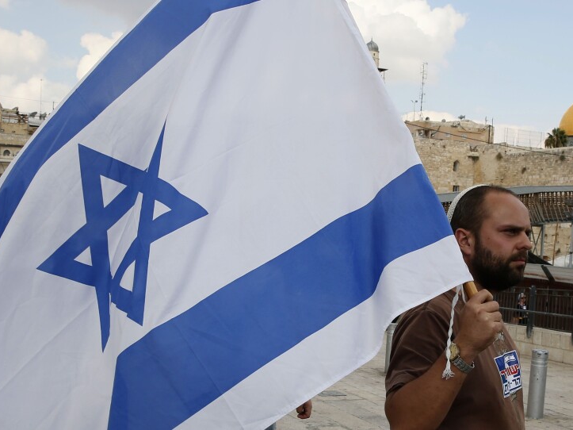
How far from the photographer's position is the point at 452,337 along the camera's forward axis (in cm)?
207

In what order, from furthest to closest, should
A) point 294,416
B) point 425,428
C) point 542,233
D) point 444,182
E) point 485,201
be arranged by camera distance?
point 444,182 > point 542,233 > point 294,416 > point 485,201 > point 425,428

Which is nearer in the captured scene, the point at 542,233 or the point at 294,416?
the point at 294,416

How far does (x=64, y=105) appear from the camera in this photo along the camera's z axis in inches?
94.7

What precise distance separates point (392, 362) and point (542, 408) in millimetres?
5726

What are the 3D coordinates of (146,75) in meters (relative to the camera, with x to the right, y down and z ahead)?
(-0.41, -0.41, 2.30)

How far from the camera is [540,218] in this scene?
28.5 meters

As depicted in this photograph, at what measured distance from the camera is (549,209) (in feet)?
97.3

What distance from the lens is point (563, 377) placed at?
10.1 m

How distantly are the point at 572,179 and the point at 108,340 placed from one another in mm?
44875

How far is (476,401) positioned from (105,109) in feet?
4.40

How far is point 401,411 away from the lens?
1990 mm

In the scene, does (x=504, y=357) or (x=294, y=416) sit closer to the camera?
(x=504, y=357)

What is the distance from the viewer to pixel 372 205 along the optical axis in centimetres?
207

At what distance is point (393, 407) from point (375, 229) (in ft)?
1.52

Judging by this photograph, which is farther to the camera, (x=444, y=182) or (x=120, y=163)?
(x=444, y=182)

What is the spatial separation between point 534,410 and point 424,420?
228 inches

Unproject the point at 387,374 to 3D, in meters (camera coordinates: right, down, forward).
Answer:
(0.28, 0.44, 2.15)

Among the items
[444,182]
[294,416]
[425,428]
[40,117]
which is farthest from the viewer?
[40,117]

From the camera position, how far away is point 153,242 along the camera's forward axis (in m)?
2.02

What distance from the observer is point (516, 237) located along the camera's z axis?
2.26 meters

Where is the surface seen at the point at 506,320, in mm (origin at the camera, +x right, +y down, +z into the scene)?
(3830, 1846, 13583)

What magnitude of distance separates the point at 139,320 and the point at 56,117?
801 mm
